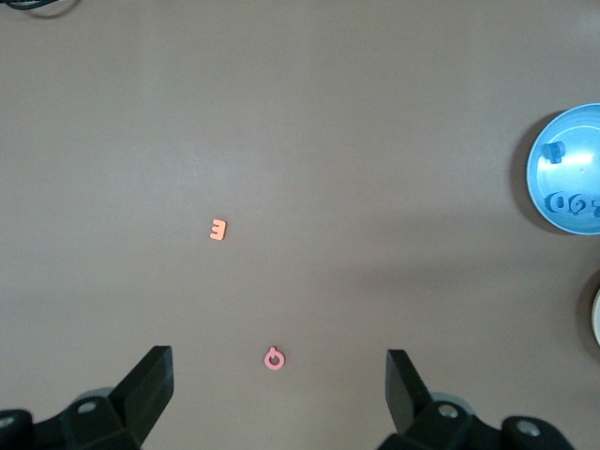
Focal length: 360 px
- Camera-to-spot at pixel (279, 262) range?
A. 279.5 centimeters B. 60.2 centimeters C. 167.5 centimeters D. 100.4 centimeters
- B.
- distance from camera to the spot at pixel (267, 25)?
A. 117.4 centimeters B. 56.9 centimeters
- B.
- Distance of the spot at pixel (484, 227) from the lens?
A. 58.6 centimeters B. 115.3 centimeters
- A.
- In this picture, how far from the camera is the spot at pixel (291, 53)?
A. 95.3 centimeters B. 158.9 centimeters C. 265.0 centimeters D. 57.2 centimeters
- D.
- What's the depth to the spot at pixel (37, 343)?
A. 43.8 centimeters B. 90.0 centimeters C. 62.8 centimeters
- C.
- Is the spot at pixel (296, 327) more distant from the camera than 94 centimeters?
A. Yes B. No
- B.
